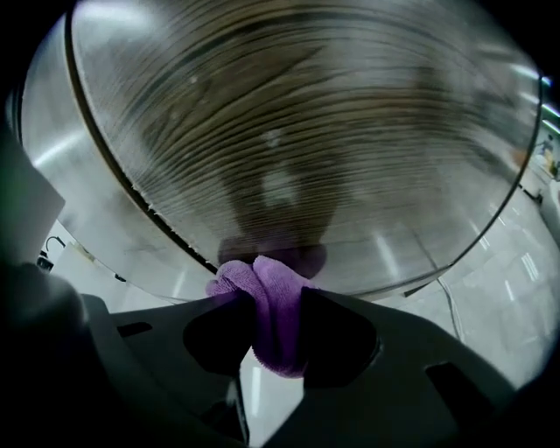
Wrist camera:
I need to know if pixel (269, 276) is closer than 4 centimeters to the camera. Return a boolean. False
